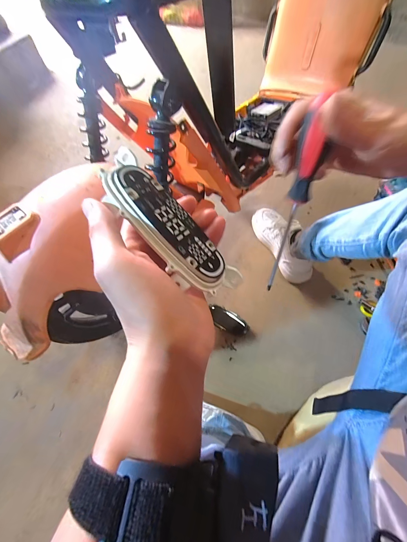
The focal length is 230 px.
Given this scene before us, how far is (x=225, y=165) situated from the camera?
477 millimetres

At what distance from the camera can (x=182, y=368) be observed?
14.3 cm

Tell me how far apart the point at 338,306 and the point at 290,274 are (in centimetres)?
17.8

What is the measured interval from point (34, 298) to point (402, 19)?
230.5 centimetres

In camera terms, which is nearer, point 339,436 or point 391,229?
point 339,436

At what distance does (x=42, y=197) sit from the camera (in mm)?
357

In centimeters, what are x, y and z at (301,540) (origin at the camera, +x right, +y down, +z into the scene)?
(8.5, 23.4, 20.2)

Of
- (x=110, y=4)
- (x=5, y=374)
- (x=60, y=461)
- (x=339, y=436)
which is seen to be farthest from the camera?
(x=5, y=374)

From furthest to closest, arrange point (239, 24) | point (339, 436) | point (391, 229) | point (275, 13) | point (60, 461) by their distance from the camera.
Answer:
point (239, 24) > point (275, 13) > point (60, 461) > point (391, 229) > point (339, 436)

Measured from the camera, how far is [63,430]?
1.887 ft

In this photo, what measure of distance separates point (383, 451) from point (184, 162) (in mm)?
559

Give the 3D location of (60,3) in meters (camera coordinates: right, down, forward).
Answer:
(-0.174, -0.324, 0.283)

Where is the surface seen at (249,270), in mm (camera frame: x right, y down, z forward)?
(155, -1, 786)

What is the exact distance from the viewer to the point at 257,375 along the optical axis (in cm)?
62.5

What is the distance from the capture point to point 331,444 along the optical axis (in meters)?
0.308

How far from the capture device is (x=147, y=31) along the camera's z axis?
0.835 ft

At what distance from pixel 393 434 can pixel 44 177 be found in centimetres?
126.3

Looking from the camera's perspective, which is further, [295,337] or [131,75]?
[295,337]

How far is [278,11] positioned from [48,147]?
3.111 ft

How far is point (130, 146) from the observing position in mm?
517

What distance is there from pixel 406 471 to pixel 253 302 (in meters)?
0.534

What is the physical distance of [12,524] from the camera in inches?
19.78

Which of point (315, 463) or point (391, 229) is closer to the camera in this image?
point (315, 463)
